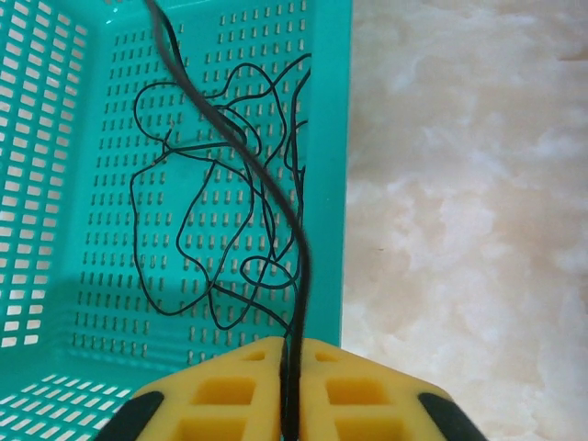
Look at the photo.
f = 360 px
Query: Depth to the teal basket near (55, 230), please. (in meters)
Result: about 0.269 m
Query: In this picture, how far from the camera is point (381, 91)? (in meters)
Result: about 0.223 m
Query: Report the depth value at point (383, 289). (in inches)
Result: about 8.0 in
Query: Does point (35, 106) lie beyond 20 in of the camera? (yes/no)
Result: no
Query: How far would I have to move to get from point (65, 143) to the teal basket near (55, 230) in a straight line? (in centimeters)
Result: about 6.7 cm
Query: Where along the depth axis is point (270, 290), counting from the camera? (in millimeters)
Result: about 222 mm
